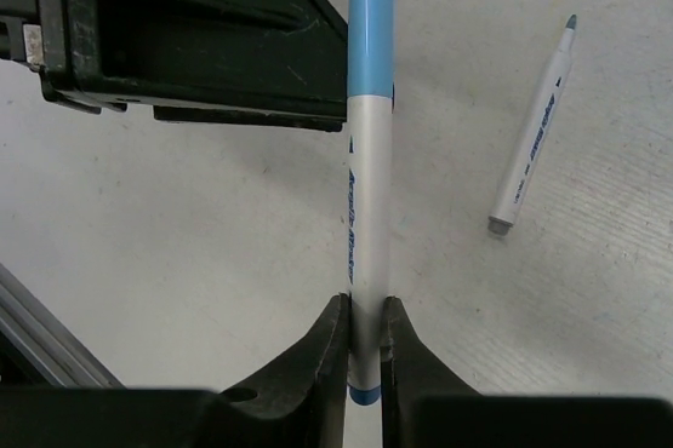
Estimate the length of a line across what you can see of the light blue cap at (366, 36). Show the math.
Actual span ≈ 1.2 cm
Edges: (348, 36), (393, 36)
Span in pixels = 393 − 348 = 45 px
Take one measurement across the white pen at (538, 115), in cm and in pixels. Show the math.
Actual span ≈ 11.4 cm
Edges: (496, 234), (575, 16)
Span in pixels = √((575 − 496)² + (234 − 16)²) = 232 px
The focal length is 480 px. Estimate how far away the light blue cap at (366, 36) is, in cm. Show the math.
Distance from the camera = focal length × actual span / span in pixels = 480 × 1.2 / 45 = 12.8 cm
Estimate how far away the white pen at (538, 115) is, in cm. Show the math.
Distance from the camera = focal length × actual span / span in pixels = 480 × 11.4 / 232 = 23.6 cm
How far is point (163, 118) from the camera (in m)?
0.190
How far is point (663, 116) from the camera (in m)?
0.219
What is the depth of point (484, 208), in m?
0.253
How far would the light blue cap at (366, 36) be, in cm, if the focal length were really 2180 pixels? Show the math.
Distance from the camera = focal length × actual span / span in pixels = 2180 × 1.2 / 45 = 58.1 cm
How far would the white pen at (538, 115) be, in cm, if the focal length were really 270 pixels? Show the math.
Distance from the camera = focal length × actual span / span in pixels = 270 × 11.4 / 232 = 13.3 cm
